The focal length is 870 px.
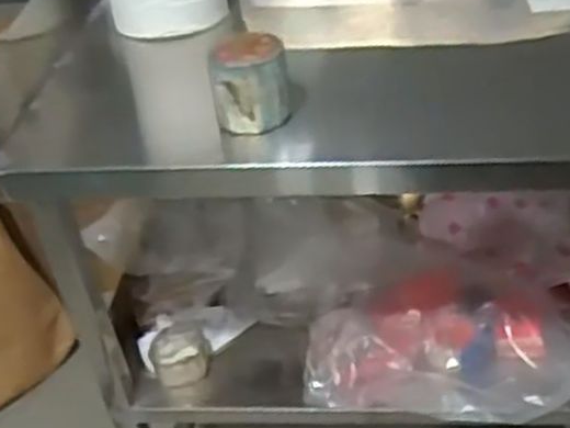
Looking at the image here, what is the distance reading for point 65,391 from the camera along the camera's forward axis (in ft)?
6.180

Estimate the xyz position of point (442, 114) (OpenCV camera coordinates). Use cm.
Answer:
(44.2, -27.7, 243.3)

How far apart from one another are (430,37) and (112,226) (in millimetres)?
599

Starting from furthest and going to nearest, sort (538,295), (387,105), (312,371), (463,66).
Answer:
(387,105), (463,66), (538,295), (312,371)

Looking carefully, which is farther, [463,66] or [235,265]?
[463,66]

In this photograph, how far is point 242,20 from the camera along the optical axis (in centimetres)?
144.6

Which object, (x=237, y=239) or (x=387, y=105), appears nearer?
(x=237, y=239)

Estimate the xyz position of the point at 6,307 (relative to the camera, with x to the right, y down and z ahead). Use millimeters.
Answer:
(-580, 198, 1852)

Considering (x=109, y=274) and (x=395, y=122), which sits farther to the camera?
(x=395, y=122)

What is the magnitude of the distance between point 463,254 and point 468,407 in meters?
0.311

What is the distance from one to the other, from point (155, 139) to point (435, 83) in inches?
47.11

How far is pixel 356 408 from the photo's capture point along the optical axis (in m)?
1.232

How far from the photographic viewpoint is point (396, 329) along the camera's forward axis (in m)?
1.281

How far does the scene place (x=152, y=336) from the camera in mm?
1373

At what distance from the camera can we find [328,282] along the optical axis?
4.426 feet

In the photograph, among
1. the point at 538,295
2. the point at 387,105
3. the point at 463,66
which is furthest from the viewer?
the point at 387,105

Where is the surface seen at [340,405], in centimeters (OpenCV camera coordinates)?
(8.0, 27.6, 123.2)

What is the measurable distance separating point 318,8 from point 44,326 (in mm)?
942

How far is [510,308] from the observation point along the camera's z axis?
128.2 cm

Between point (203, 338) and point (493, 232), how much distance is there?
0.512 m

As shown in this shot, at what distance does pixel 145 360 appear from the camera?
4.470ft

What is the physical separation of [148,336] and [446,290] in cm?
47.8

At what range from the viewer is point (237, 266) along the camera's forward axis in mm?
1457
